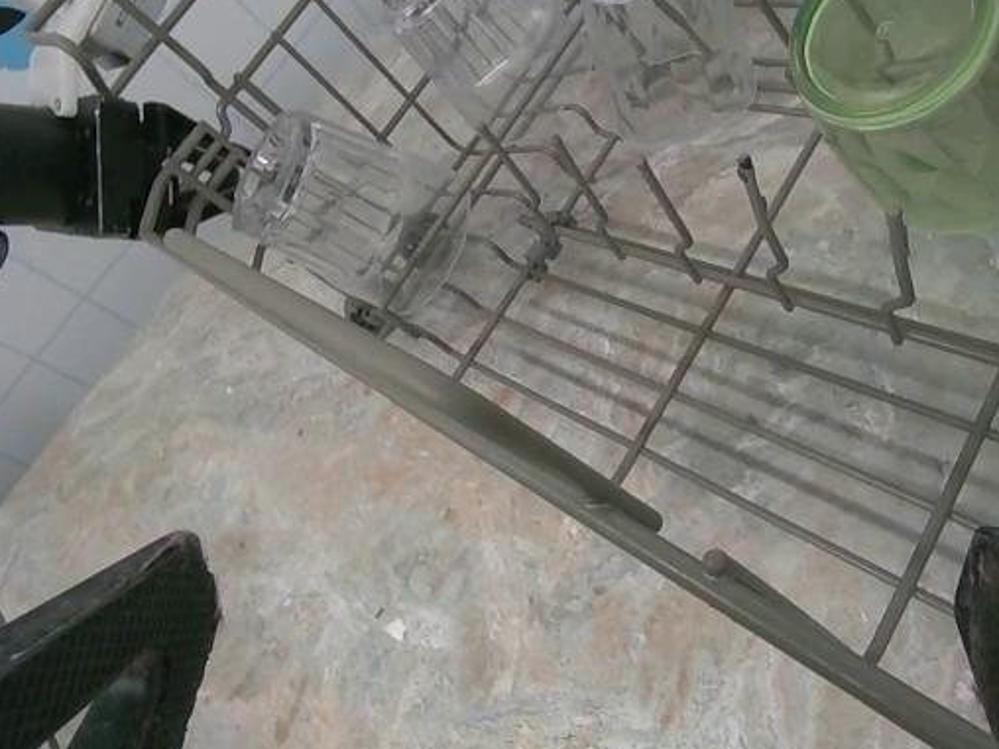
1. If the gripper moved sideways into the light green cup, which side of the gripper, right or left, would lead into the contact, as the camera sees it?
right
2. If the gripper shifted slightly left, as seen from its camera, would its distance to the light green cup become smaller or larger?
larger
